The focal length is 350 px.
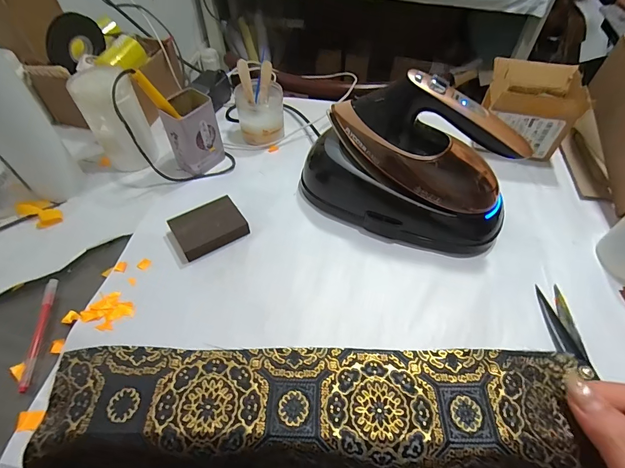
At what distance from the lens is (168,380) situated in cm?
20.5

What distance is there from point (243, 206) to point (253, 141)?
156 mm

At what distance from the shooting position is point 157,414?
0.633ft

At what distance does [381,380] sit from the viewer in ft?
0.673

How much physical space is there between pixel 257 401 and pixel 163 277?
33.5 centimetres

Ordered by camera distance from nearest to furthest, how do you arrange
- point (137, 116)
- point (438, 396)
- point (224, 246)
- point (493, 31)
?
point (438, 396) → point (224, 246) → point (137, 116) → point (493, 31)

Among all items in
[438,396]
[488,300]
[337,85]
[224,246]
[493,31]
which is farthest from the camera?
[493,31]

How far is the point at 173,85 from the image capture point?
706mm

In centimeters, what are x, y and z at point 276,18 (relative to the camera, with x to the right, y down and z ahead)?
(-17.4, -104.7, 171.8)

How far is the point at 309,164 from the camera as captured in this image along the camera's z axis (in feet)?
1.818

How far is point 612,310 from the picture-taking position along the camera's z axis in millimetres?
453

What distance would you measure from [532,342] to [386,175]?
270 millimetres

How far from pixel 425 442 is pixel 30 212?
2.052ft

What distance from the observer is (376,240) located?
0.529 metres

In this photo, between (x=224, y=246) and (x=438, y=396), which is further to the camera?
(x=224, y=246)

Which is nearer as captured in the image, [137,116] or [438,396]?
[438,396]

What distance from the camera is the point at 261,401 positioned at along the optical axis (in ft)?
0.648

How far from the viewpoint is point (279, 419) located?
19.2 cm

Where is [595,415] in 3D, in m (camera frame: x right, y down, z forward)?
(0.145, 0.093, 0.183)

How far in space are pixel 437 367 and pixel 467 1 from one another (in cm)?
152.9

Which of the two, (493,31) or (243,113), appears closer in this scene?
(243,113)

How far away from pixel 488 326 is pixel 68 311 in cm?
53.0

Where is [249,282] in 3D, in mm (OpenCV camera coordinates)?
(-86, 66, 479)
